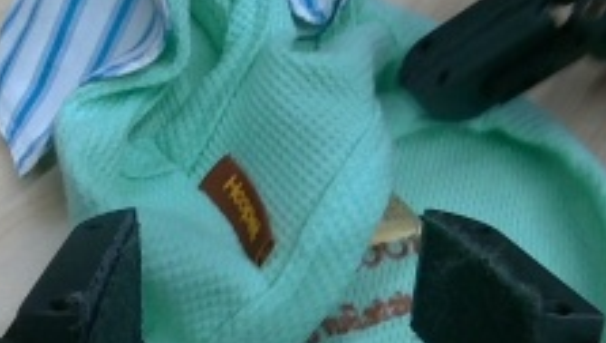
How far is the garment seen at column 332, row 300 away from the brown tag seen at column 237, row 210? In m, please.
0.033 m
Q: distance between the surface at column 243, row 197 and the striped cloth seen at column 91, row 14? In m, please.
0.071 m
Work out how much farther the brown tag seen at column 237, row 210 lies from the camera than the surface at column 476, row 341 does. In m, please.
0.058 m
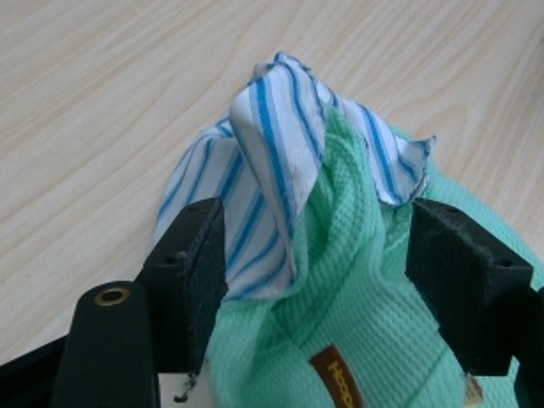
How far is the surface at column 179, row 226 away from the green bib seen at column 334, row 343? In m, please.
0.078 m
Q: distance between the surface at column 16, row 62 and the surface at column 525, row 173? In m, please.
0.284 m
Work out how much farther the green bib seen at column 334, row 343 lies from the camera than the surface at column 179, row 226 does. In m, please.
0.048 m
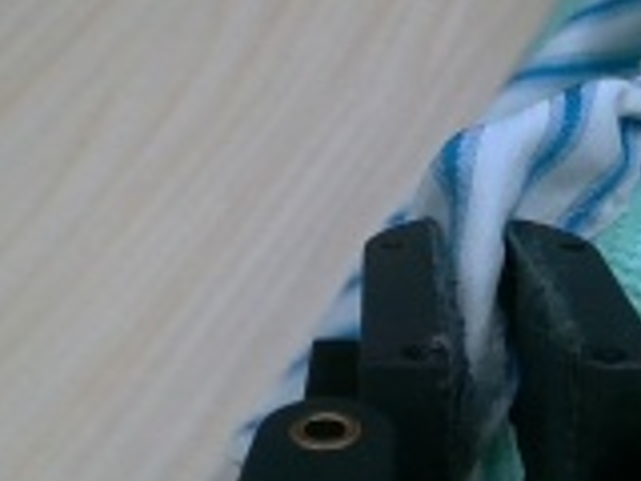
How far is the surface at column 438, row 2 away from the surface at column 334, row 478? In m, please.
0.217 m
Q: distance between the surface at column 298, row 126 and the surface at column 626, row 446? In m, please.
0.179 m
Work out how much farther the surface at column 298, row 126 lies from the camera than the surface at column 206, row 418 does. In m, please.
0.044 m
